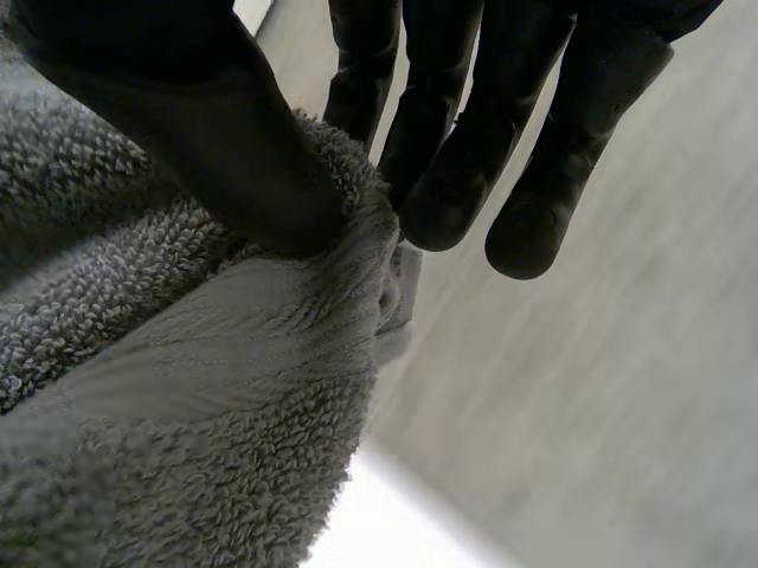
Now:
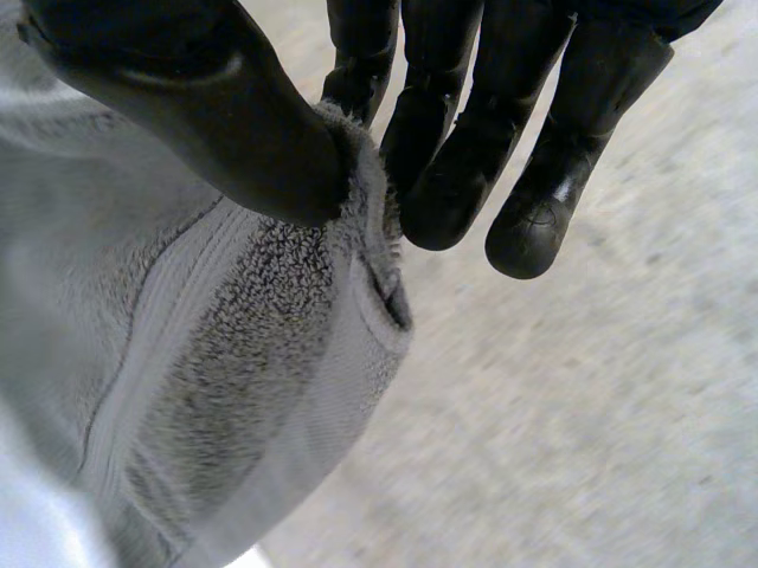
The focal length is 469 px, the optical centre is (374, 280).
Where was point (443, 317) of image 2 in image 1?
[699, 304]
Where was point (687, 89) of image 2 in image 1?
out of view
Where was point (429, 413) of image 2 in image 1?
[730, 414]
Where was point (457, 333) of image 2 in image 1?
[725, 315]
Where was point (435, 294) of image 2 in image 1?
[678, 282]
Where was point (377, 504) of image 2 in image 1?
[711, 537]
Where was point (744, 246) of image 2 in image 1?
out of view
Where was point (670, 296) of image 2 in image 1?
out of view
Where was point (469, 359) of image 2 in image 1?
[754, 339]
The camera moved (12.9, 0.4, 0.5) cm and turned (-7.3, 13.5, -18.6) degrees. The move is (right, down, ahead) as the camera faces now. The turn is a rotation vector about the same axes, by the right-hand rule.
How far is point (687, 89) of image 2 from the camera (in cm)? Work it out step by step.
Match in image 1: out of view, so can't triangulate
Depth ≈ 55.2 cm
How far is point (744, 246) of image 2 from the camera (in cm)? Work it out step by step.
Match in image 1: out of view, so can't triangulate
Depth ≈ 51.8 cm
